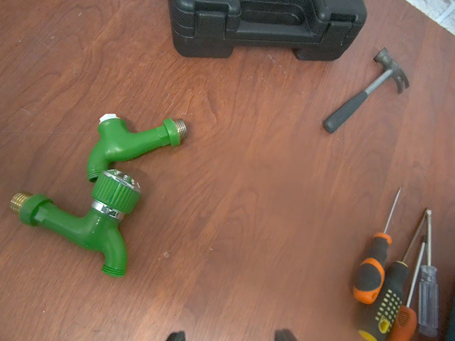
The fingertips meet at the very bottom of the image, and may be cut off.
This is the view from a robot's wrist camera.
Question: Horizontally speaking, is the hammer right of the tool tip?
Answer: Yep.

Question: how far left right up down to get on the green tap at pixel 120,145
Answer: 111 mm to the left / 32 mm up.

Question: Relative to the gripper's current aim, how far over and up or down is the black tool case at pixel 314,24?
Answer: 97 mm to the right / 141 mm up.

